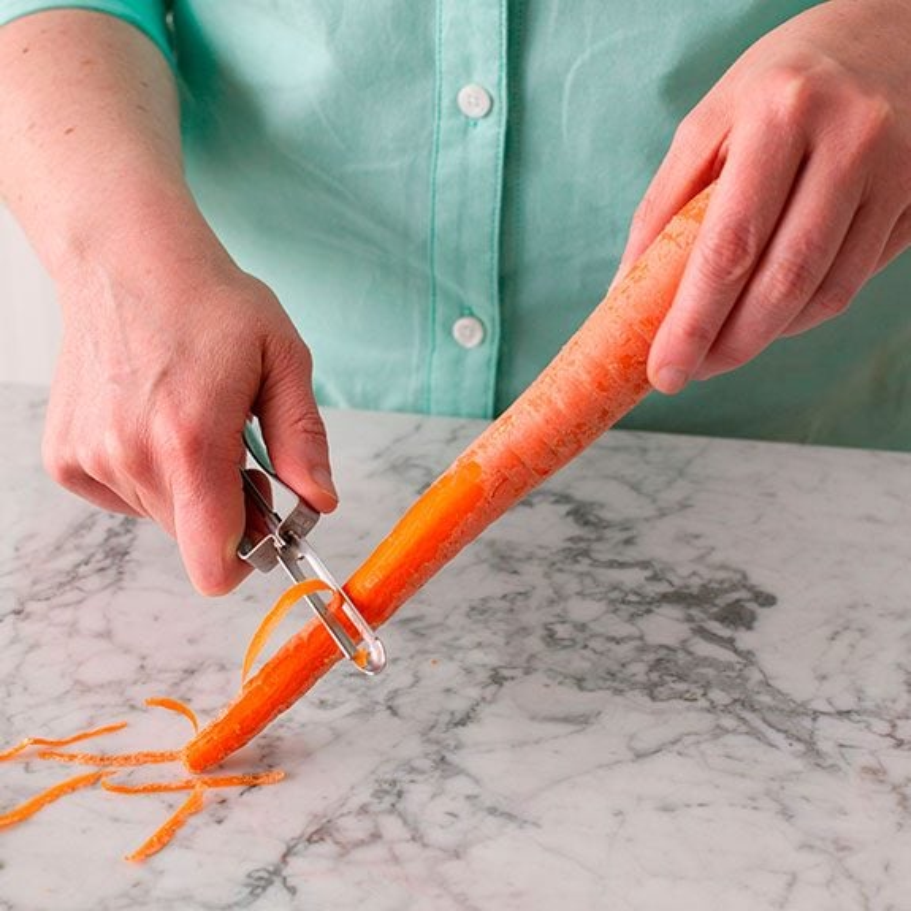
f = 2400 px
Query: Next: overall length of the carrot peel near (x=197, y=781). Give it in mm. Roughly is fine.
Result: 57 mm
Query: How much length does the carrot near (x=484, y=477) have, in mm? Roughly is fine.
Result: 251 mm
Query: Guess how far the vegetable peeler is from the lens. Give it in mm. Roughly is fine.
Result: 783 mm
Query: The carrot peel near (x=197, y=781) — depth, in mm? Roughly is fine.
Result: 761 mm
